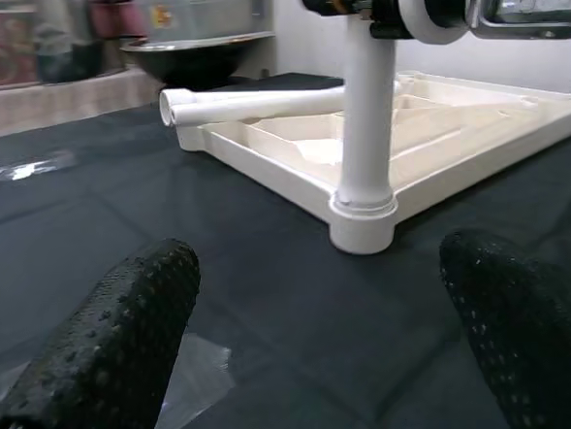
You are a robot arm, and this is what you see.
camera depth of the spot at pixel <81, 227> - 33.3 cm
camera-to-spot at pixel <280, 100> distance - 48.6 cm
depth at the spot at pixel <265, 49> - 98.5 cm
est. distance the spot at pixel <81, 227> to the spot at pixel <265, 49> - 78.9 cm
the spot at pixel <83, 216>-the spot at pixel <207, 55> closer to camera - The spot at pixel <83, 216>
